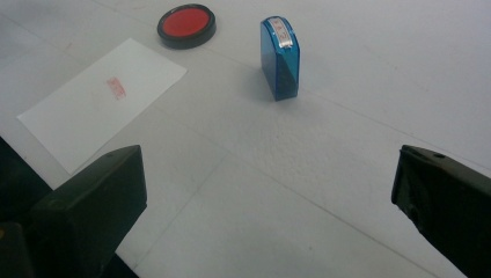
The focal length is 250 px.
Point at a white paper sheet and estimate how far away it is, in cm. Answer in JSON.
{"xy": [83, 112], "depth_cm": 25.1}
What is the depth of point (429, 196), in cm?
7.6
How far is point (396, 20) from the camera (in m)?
0.28
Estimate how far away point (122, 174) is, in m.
0.08
